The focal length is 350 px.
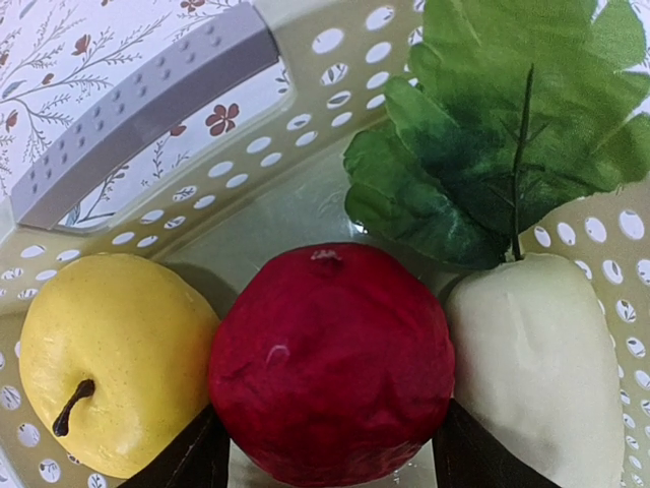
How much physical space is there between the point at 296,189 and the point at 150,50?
0.386 ft

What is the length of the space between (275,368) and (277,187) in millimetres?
86

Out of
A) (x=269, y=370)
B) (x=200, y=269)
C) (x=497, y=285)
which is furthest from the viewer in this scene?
(x=200, y=269)

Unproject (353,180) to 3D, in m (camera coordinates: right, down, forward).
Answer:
(0.009, -0.021, 0.119)

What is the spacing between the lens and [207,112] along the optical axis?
76 mm

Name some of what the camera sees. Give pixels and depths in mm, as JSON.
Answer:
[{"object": "yellow apple", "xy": [107, 362], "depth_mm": 74}]

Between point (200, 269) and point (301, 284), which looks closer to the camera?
point (301, 284)

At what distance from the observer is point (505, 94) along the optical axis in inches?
2.58

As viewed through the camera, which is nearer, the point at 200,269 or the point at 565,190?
the point at 565,190

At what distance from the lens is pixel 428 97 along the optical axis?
0.077 m

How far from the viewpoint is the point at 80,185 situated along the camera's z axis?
2.75 inches

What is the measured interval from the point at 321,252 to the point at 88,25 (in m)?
0.219

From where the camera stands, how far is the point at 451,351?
8.4 cm

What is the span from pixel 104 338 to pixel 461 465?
0.317 feet

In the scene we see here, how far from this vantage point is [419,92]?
7.7 centimetres

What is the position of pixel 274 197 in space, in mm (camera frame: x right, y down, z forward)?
(-21, -18, 139)

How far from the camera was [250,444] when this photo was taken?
7.3 centimetres

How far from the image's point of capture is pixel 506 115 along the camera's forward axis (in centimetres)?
7.0
